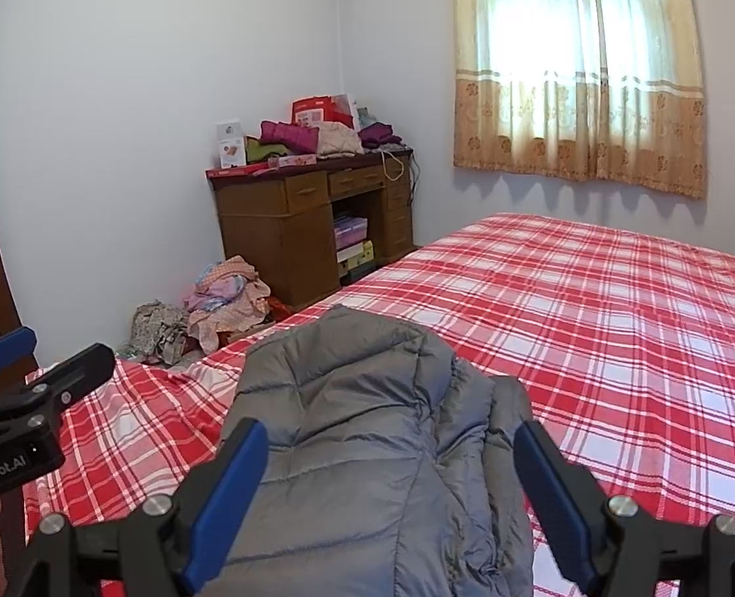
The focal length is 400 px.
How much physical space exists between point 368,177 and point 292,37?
1049mm

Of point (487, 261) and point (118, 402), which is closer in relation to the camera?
point (118, 402)

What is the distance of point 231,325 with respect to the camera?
1721 mm

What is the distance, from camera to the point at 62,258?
1375 millimetres

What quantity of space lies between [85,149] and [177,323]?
0.918 metres

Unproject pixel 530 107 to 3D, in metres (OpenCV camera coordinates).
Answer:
(0.834, -1.008, 1.815)

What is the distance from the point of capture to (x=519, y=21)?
166.1 cm

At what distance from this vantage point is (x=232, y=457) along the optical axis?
0.099 m

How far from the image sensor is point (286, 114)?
214.5 centimetres

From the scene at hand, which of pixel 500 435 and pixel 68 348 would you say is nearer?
pixel 500 435

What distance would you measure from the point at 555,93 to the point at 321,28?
4.948 ft

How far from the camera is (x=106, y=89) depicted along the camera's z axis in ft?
4.364

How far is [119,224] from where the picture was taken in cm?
155.9

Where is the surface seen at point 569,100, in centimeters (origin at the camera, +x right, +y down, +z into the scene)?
(100.3, -101.9, 167.6)

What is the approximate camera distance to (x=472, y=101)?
1979 millimetres

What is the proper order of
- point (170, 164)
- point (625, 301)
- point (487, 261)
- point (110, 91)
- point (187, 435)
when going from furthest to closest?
1. point (170, 164)
2. point (110, 91)
3. point (487, 261)
4. point (625, 301)
5. point (187, 435)

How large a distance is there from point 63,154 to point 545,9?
2.384m

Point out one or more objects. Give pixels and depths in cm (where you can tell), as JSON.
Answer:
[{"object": "bed", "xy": [692, 372], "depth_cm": 42.3}, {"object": "grey padded jacket", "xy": [373, 483]}]
